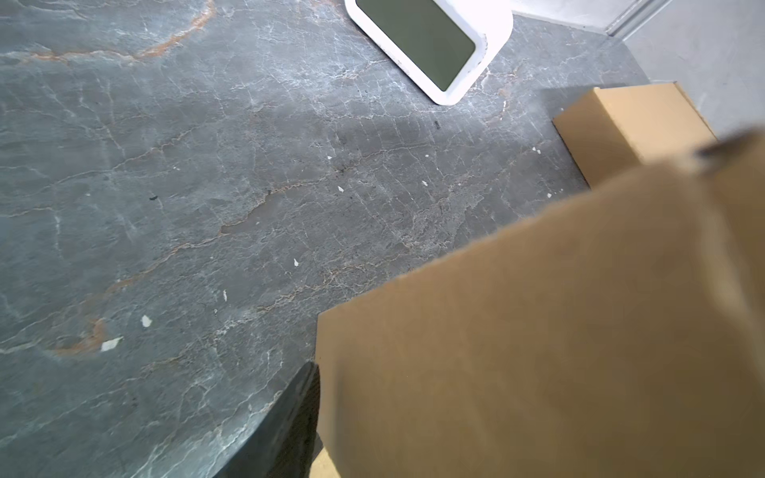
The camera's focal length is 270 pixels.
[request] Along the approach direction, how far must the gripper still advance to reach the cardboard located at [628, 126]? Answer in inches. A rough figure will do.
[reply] Estimated 9 inches.
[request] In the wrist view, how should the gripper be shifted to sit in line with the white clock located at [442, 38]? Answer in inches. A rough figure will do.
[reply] 2 inches right and 5 inches up should do it.
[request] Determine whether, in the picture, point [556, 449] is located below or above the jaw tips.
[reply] In the picture, point [556, 449] is below the jaw tips.
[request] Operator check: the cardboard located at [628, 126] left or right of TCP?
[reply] Easy: right.
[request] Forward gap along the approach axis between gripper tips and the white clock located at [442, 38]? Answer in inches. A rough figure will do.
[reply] Estimated 8 inches.
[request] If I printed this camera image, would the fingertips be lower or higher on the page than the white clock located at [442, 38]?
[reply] The fingertips are lower in the camera image.
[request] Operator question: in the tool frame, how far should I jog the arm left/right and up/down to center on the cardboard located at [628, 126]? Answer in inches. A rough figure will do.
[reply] To line the gripper up with the cardboard located at [628, 126] in its own frame, it should move 11 inches right and 2 inches up.
